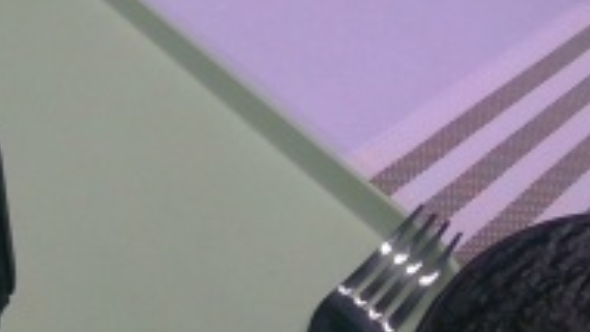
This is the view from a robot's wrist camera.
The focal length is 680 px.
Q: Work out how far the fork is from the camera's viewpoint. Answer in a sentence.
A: The camera is 228 mm from the fork.
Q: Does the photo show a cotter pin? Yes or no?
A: No
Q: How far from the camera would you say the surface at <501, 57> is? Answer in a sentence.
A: The surface at <501, 57> sits about 349 mm away.
